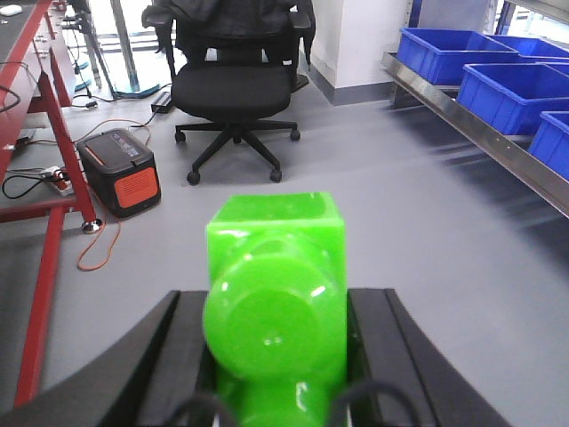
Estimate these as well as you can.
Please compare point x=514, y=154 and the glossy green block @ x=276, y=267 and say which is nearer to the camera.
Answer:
The glossy green block @ x=276, y=267
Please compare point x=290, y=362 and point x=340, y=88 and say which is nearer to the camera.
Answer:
Point x=290, y=362
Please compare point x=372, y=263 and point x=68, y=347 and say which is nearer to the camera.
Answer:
Point x=68, y=347
